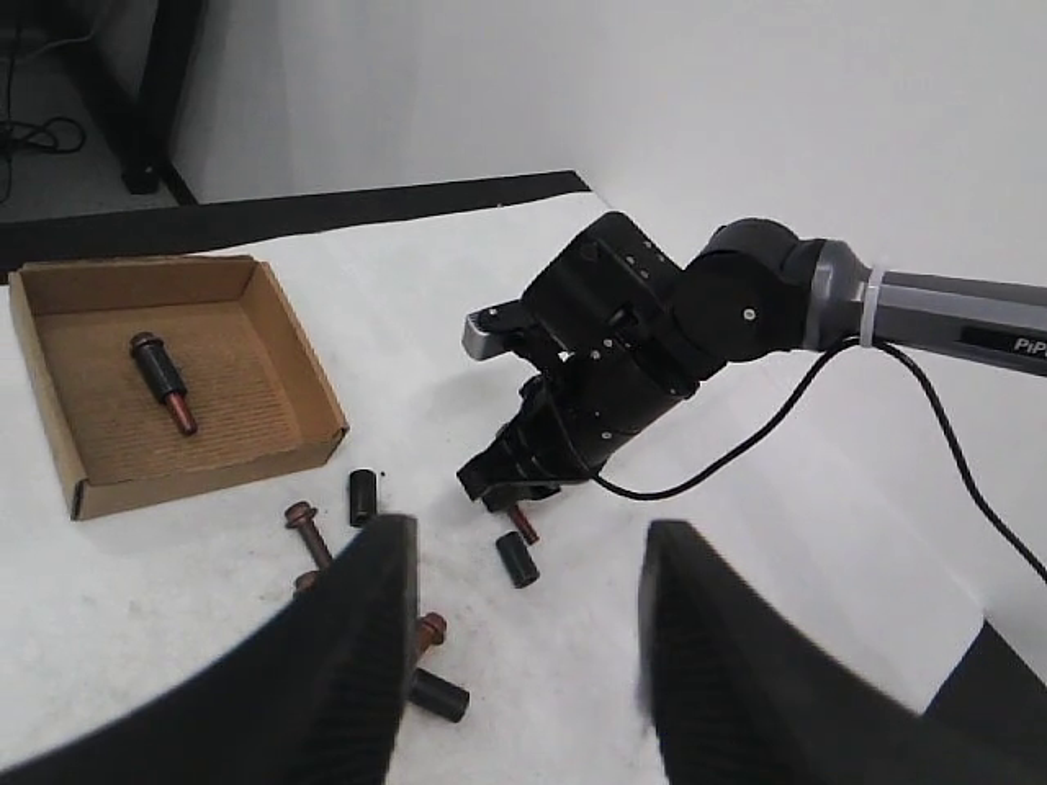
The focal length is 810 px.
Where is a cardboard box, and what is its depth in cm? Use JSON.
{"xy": [267, 409], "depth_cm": 53.8}
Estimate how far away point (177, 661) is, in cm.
41.6
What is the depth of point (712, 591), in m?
0.09
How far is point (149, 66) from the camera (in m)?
1.55
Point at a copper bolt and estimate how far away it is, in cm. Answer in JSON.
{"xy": [514, 511], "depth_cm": 56.7}
